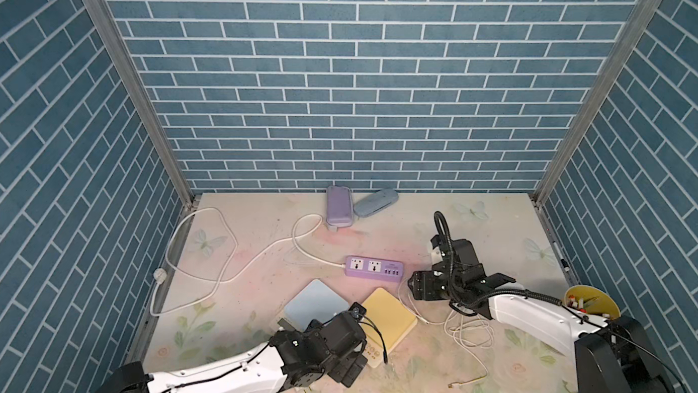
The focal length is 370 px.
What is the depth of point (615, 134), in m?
0.93
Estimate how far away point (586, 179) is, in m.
1.05
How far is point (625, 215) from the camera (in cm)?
89.7
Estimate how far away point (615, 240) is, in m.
0.93
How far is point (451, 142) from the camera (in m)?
1.11
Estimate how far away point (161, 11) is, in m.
0.83
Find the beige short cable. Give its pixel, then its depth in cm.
(482, 377), 86.0 cm
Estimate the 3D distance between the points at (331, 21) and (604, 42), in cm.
65.8
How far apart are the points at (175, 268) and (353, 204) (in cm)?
55.7
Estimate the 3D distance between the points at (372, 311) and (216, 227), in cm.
56.4
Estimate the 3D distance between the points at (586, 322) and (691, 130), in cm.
51.9
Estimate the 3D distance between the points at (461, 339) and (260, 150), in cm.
77.9
